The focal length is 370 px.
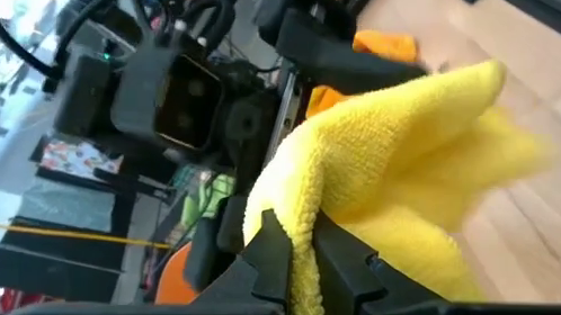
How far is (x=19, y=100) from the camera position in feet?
14.59

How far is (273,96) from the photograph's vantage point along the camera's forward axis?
8.36 inches

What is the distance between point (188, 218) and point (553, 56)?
655 millimetres

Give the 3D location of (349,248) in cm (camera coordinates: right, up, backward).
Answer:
(1.5, -2.0, -7.9)

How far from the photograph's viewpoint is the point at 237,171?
0.678 feet

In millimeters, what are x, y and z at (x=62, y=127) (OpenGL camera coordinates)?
(-122, 17, -200)

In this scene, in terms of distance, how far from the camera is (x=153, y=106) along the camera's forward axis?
0.583 ft

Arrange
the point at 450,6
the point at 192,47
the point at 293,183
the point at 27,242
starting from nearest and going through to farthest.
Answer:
the point at 293,183 → the point at 192,47 → the point at 450,6 → the point at 27,242

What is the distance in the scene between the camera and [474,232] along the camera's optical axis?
332mm

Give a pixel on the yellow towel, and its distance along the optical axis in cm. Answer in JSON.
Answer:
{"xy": [300, 227], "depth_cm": 9.0}

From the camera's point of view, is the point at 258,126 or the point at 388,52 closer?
the point at 258,126

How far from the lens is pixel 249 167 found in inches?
8.13

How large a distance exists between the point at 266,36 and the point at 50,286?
5231 mm

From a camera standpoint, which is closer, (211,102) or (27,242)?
(211,102)

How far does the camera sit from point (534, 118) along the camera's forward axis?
0.33 metres

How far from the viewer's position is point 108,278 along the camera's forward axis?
15.122 feet

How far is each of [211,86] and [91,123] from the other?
0.07 metres
